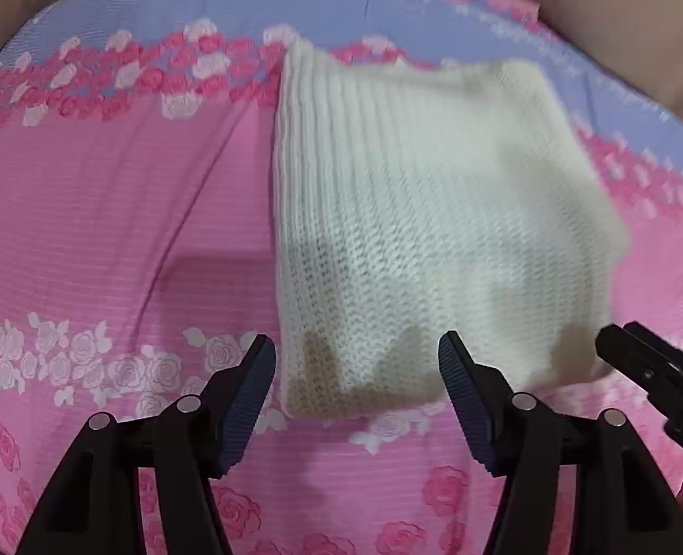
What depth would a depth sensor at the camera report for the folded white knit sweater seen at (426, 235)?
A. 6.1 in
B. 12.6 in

A

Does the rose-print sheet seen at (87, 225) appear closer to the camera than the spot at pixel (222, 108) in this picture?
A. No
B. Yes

B

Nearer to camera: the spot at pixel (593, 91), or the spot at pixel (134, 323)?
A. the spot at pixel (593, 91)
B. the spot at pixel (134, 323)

B

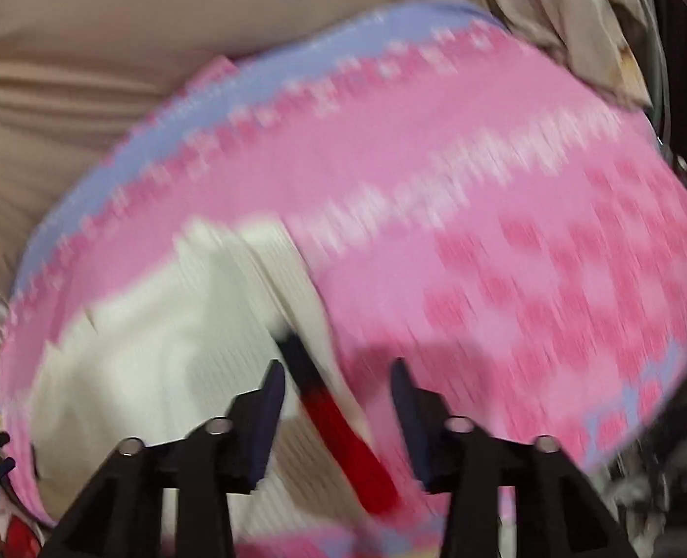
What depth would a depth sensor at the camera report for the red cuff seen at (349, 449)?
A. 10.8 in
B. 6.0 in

B

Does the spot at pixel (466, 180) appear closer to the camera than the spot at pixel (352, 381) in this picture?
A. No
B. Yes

A

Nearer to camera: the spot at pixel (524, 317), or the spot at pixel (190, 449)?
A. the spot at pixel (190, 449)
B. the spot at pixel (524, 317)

A

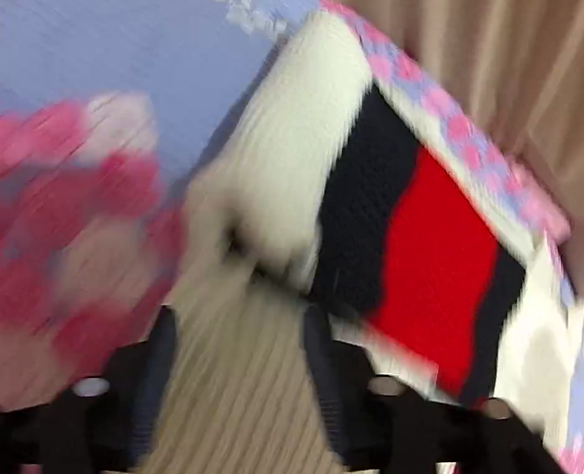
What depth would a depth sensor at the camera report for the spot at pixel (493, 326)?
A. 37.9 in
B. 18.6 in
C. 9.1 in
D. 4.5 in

C

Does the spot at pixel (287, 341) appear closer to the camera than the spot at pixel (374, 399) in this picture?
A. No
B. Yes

A

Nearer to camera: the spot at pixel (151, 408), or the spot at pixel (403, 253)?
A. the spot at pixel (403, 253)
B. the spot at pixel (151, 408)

B

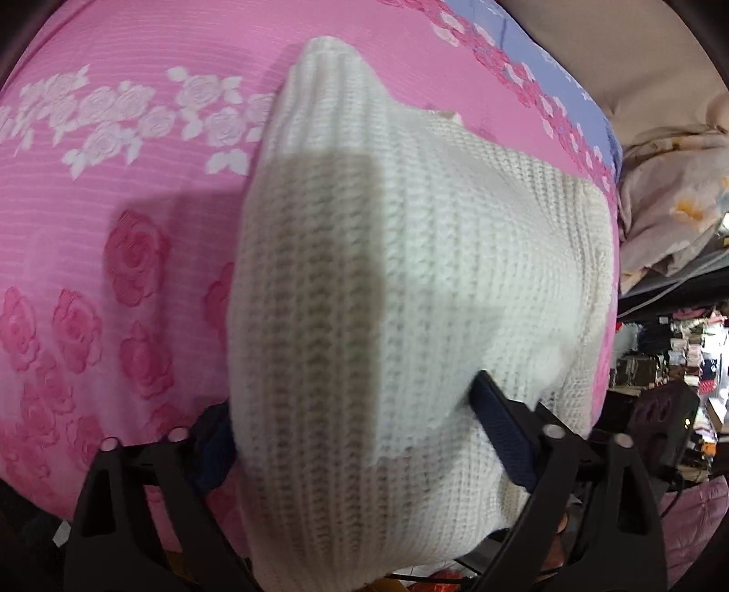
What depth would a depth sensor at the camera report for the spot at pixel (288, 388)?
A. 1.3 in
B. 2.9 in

B

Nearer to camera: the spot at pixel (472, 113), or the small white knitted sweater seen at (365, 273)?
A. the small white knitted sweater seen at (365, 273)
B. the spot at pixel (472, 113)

A

